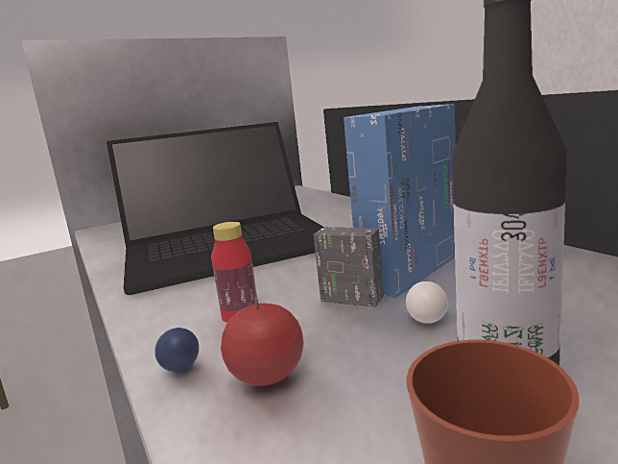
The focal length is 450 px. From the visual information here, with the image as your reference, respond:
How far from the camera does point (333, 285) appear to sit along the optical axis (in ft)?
1.75

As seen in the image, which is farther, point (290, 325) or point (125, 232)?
point (125, 232)

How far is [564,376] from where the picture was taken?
0.23 m

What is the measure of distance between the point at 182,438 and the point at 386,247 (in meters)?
0.29

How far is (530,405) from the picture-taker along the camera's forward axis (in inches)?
10.14

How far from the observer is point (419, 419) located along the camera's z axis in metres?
0.23

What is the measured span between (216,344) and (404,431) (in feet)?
0.74

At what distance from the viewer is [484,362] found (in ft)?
0.89

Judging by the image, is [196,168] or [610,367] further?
[196,168]

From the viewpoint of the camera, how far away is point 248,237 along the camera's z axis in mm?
801

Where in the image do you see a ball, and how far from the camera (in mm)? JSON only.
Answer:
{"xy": [426, 302], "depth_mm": 448}

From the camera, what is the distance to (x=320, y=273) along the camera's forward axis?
53.7 cm

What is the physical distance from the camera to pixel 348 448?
31.9 cm

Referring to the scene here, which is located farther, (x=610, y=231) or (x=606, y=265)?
(x=610, y=231)

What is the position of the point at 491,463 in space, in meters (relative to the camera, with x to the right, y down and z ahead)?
(0.082, 0.104, 0.203)

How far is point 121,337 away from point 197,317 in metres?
0.08

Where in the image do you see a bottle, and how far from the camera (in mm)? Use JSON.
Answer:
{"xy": [232, 270], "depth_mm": 503}

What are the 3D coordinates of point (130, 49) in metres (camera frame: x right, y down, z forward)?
(-0.403, -0.414, 1.033)

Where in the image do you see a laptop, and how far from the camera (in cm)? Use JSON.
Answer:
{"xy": [201, 196], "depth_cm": 89.0}

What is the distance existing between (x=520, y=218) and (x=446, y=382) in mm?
115
